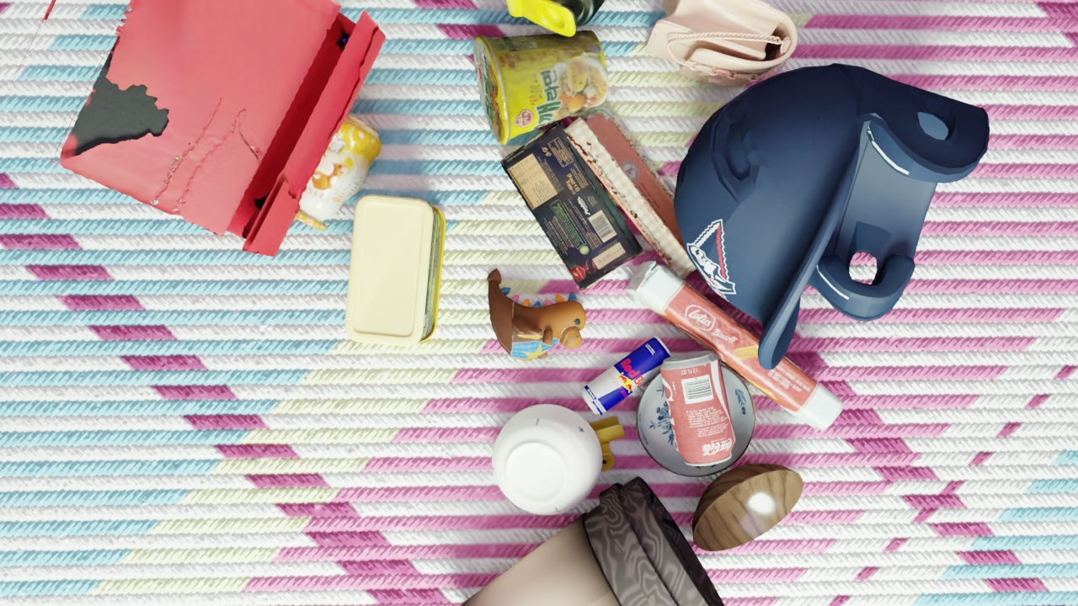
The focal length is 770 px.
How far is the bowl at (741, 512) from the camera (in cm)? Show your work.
Edges: (693, 540), (799, 474)
True span ≈ 12.1 cm
Span in pixels = √((799 - 693)² + (540 - 474)²) = 125 px
Depth = focal length · true span / span in pixels = 770 · 12.1 / 125 = 74.5 cm
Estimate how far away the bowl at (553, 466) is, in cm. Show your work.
Edges: (546, 403), (546, 515)
True span ≈ 10.6 cm
Span in pixels = 515 - 403 = 112 px
Depth = focal length · true span / span in pixels = 770 · 10.6 / 112 = 72.9 cm
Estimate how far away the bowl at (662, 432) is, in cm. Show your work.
Edges: (636, 418), (756, 418)
True span ≈ 11.7 cm
Span in pixels = 756 - 636 = 120 px
Depth = focal length · true span / span in pixels = 770 · 11.7 / 120 = 75.1 cm
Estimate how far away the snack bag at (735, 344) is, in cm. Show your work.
Edges: (635, 270), (835, 419)
True span ≈ 23.9 cm
Span in pixels = √((835 - 635)² + (419 - 270)²) = 249 px
Depth = focal length · true span / span in pixels = 770 · 23.9 / 249 = 73.9 cm
